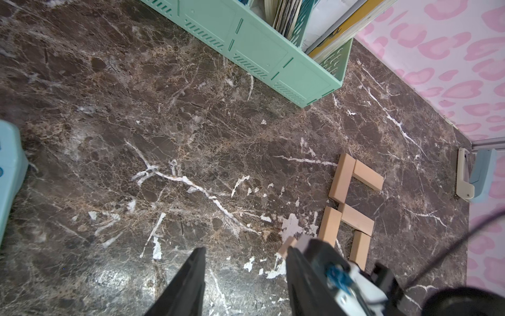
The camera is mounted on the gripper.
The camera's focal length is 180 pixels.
The alignment correction needed for the green file organiser at pixel x=223, y=23 in the end effector's frame is 1.2 inches left and 5.1 inches up.
The gripper's remaining advance to be level with the green file organiser at pixel x=223, y=23 is 8.7 inches.
